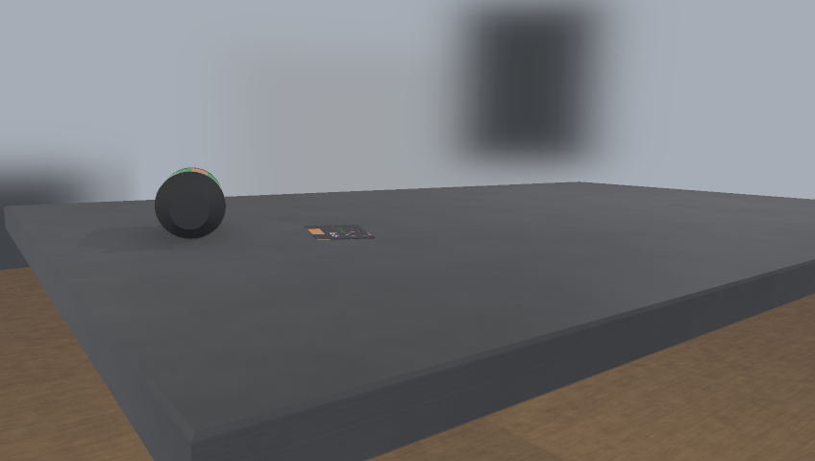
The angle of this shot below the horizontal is 8 degrees.
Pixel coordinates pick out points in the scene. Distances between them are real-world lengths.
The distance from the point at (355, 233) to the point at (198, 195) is 14.7 centimetres.
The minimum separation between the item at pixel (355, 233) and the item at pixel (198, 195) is 8.0 centimetres.
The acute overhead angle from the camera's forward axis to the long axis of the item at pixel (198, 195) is 19 degrees.
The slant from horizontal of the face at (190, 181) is 32 degrees.
